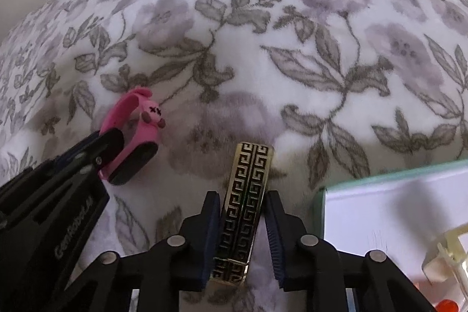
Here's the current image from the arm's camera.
To grasp the patterned case, the gripper must open about 19 mm.
In this image, the depth of the patterned case is roughly 112 mm.
